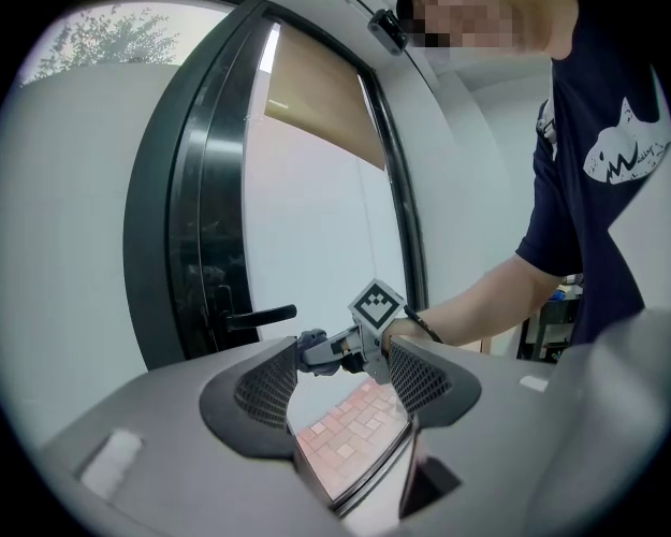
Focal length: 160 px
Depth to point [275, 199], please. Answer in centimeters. ~33.6 centimeters
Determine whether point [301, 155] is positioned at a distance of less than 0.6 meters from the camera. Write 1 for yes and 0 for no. 1
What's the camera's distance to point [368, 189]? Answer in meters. ~0.577 meters
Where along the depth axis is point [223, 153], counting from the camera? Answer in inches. ~9.3 inches
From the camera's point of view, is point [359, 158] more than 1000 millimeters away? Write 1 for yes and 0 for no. 0
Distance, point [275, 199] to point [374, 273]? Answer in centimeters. ~39.7 centimeters
